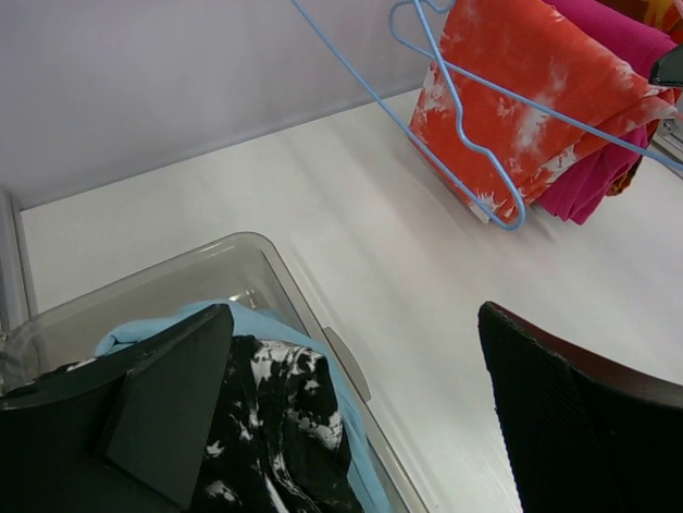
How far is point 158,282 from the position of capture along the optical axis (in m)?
0.504

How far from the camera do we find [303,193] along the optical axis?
2.239 ft

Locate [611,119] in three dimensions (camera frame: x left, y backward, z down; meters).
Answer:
(-0.253, -0.390, -0.128)

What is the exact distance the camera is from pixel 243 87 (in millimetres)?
689

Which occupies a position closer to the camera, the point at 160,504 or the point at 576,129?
the point at 160,504

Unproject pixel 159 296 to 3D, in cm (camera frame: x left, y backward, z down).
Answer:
(22.3, -52.2, 4.9)

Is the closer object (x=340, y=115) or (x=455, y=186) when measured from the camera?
(x=455, y=186)

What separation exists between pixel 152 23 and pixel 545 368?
63.4 centimetres

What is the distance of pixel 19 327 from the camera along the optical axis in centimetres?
46.5

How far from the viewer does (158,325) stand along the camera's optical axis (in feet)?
1.179

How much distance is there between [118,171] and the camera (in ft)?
2.296

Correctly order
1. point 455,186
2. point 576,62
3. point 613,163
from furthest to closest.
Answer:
point 455,186
point 613,163
point 576,62

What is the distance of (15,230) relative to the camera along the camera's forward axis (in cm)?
60.8

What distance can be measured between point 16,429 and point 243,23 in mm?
663

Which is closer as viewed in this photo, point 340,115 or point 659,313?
point 659,313

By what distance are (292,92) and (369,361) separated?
1.572 feet

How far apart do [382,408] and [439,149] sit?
35.6cm

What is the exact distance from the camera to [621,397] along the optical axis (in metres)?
0.069

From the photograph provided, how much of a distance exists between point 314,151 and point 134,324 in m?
0.457

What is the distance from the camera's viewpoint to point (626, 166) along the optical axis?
46.5cm

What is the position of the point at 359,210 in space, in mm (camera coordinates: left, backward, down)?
(-28, -666, -71)

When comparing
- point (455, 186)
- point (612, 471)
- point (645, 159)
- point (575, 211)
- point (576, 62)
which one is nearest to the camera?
point (612, 471)

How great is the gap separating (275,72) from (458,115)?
0.329 m
